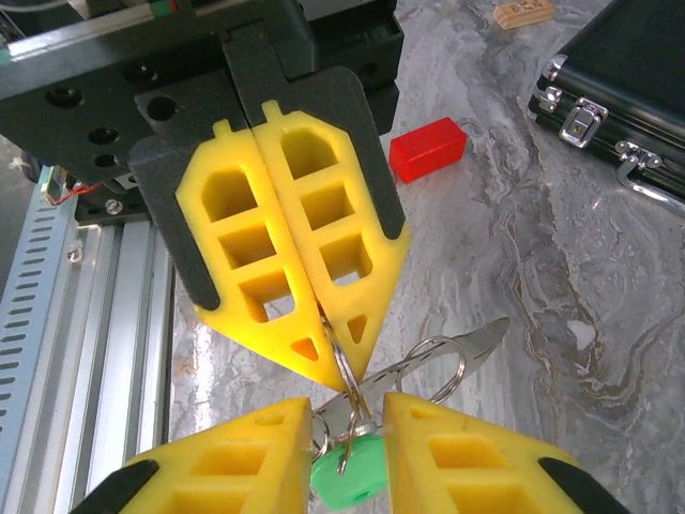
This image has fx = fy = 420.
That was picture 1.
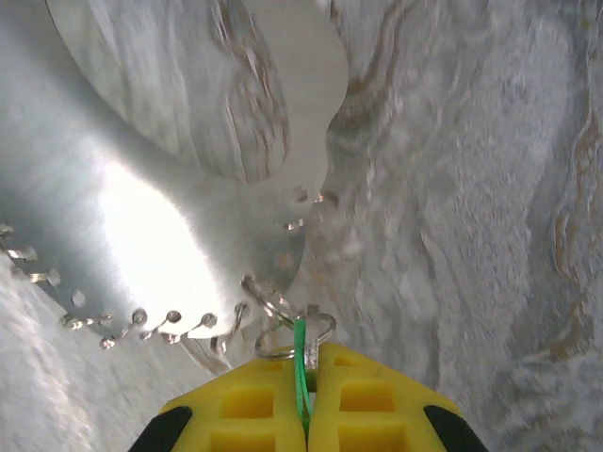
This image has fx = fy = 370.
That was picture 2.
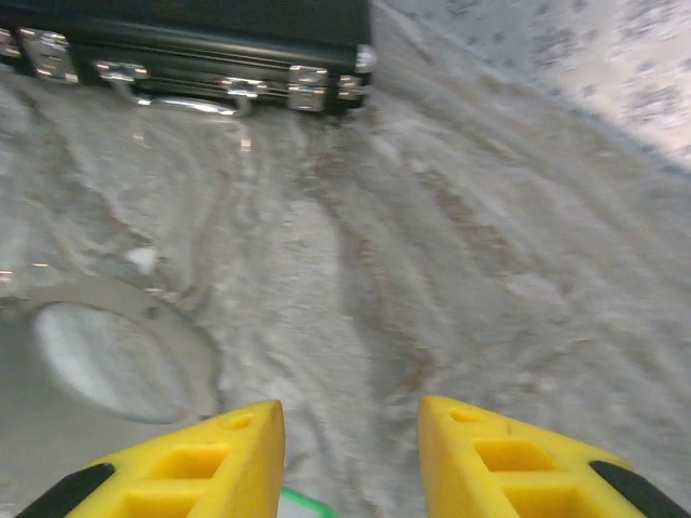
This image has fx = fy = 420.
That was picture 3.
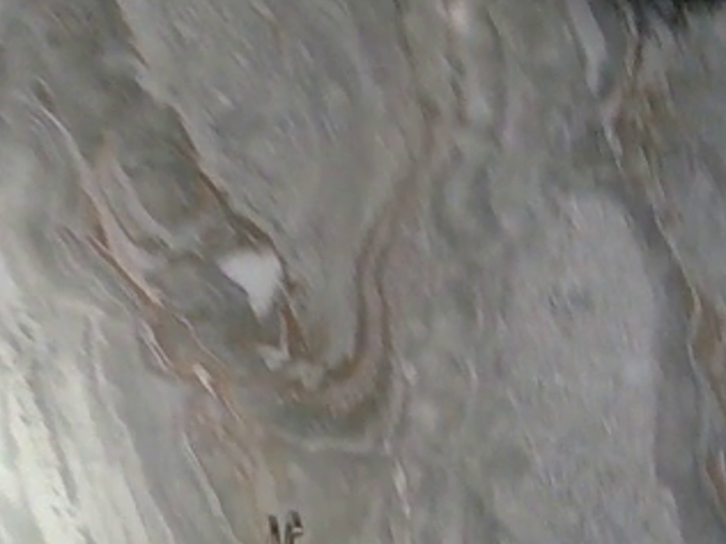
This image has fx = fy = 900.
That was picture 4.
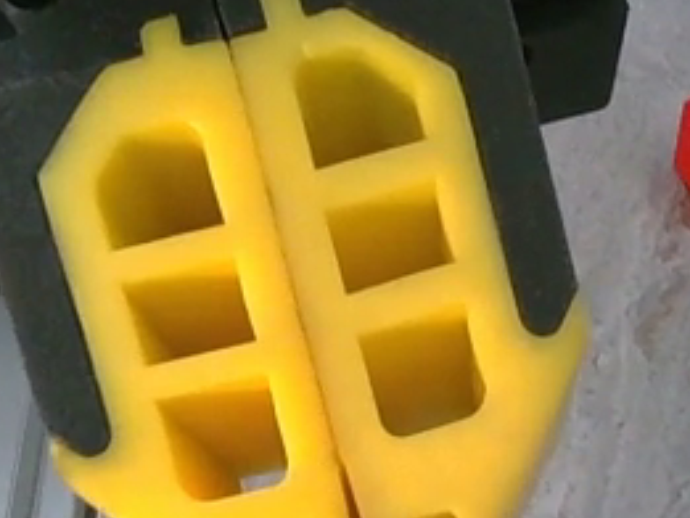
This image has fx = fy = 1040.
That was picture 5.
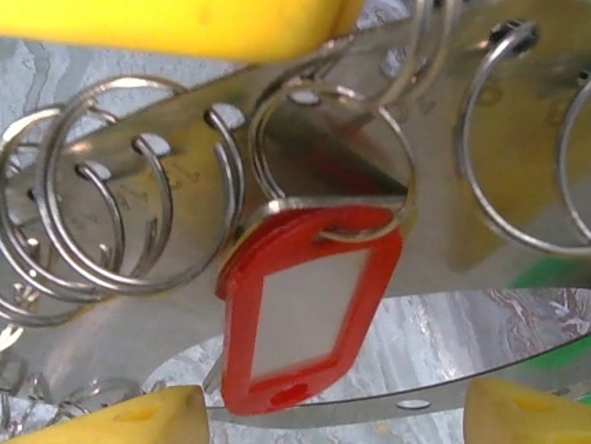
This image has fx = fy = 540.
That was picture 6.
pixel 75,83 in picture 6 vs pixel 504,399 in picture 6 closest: pixel 504,399 in picture 6
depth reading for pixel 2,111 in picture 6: 27 centimetres
